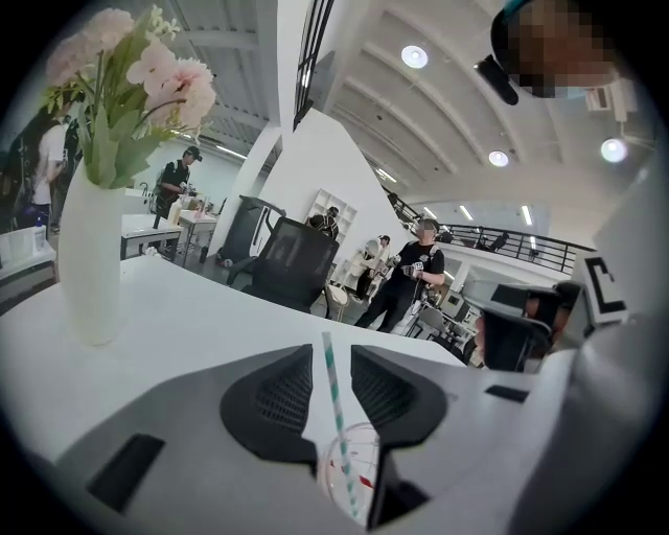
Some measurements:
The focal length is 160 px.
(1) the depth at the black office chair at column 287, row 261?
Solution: Estimated at 1.02 meters.
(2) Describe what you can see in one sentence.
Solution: Black gripper jaws are around a striped straw above a white table with a vase of pink flowers, while several people stand in a bright, high-ceilinged room with chairs and work tables behind.
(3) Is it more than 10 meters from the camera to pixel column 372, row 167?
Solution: No.
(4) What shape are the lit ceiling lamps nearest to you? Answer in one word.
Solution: Round
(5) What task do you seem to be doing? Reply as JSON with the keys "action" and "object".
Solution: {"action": "gripping or handling", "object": "striped straw"}
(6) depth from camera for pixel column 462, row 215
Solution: 7.01 meters or so.
